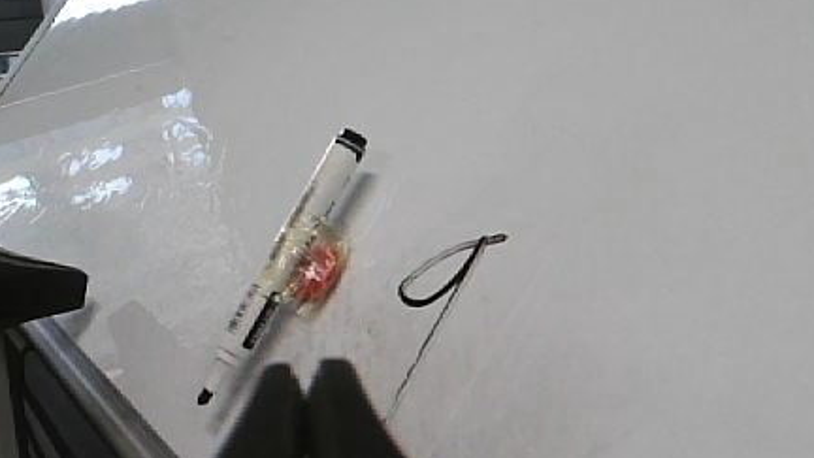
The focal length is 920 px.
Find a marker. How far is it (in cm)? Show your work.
Pixel: (268, 291)
Opposite edges: (208, 402), (357, 133)
Size in pixels = sqrt((357 - 208)^2 + (402 - 133)^2) = 308 px
Physical size ≈ 13.5 cm
Distance from the camera = focal length * physical size / size in pixels = 920 * 13.5 / 308 = 40.3 cm
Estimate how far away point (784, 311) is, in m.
0.26
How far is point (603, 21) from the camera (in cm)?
36.6
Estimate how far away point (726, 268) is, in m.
0.28
